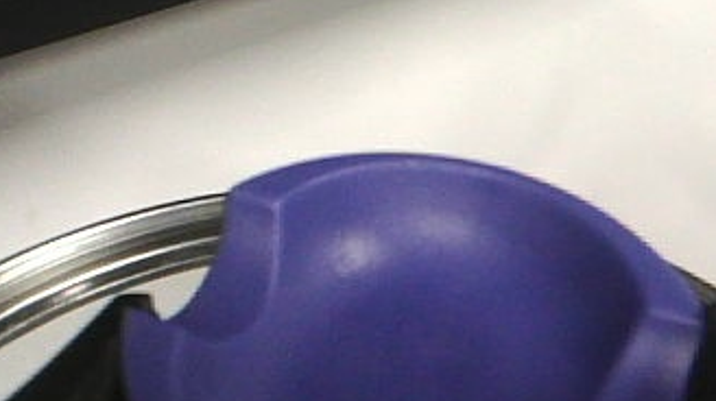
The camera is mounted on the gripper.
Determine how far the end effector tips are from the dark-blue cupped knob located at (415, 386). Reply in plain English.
The distance from the fingertips to the dark-blue cupped knob located at (415, 386) is 0.7 centimeters.

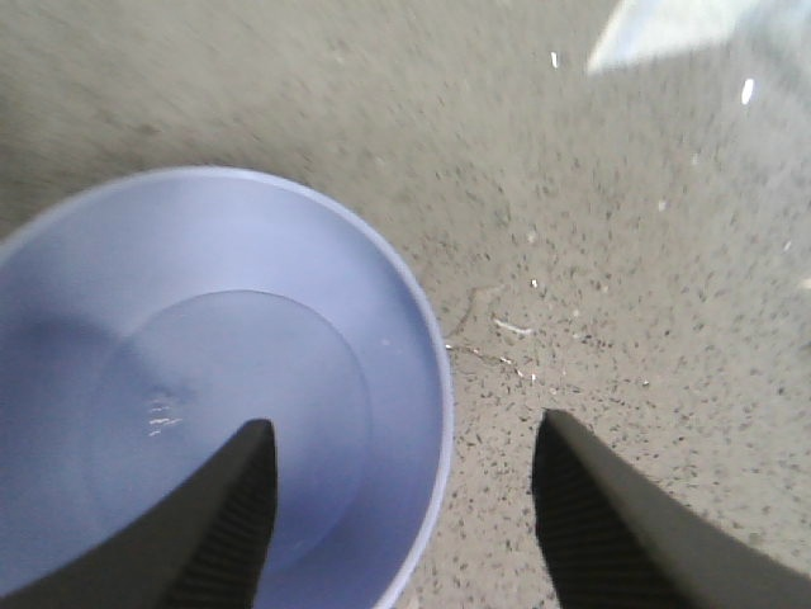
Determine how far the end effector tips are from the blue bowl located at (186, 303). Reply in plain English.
The distance from the fingertips to the blue bowl located at (186, 303) is 15.6 centimeters.

